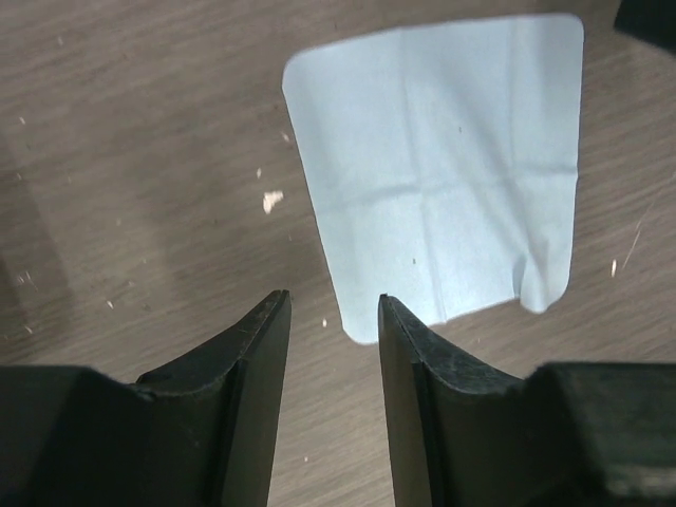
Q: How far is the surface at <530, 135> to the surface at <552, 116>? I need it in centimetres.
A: 1.4 cm
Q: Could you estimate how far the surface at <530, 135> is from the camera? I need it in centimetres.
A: Roughly 19.3 cm from the viewpoint.
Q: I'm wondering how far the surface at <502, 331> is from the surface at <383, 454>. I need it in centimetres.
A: About 9.2 cm.
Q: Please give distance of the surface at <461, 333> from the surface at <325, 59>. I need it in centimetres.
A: Somewhere around 14.6 cm.
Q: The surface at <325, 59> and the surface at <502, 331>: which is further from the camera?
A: The surface at <502, 331> is more distant.
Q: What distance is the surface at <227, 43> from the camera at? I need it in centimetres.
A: Estimated at 16.1 cm.
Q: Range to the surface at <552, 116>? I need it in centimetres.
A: Estimated at 19.3 cm.
